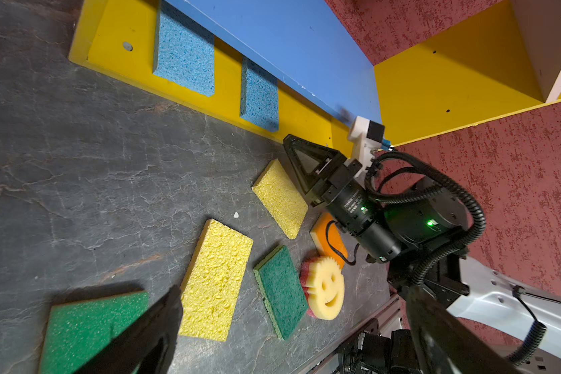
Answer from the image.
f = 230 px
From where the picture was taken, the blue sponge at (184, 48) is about 0.299 m away.
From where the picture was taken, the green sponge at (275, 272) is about 0.356 m away.
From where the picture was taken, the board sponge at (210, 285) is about 0.277 m away.
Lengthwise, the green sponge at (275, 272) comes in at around 0.121 m.
